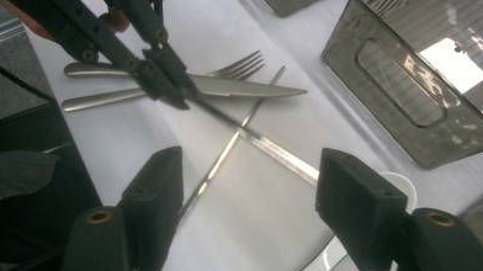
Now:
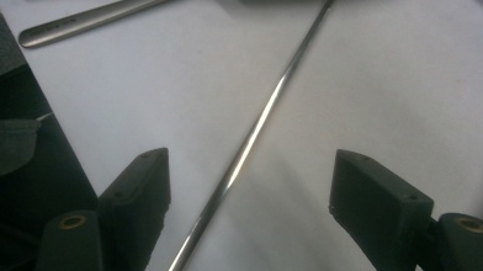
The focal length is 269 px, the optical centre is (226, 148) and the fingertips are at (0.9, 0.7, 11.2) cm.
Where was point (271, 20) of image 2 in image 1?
[224, 109]
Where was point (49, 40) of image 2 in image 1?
[83, 108]
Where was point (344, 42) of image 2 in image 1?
[266, 125]
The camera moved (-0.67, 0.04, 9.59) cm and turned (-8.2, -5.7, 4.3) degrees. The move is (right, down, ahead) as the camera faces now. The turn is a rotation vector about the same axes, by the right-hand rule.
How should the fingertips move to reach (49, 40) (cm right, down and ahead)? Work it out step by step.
In image 1: (83, 108)
Lens distortion: small
With the camera's turn undone = (83, 108) rotated by (8.2, 5.7, -4.3) degrees = (108, 80)
Parallax in x = 108 − 49 = 59 px
Pixels from centre = 108 − 226 = -118 px
Depth = (focal length × move right − pixels from centre × move ahead) / parallax = (269 × (-0.67) − (-118) × 9.59) / 59 = (-180.23 − (-1131.62)) / 59 = 951.39 / 59 = 16.1 cm
Right of the camera ≈ -10.7 cm
Down from the camera ≈ -6.6 cm
From the fingertips = (right, down, depth) − fingertips = (-10.7, -6.6, 16.1) − (0.9, 0.7, 11.2) = (-11.6, -7.3, 4.9) cm
Between the fingers? no
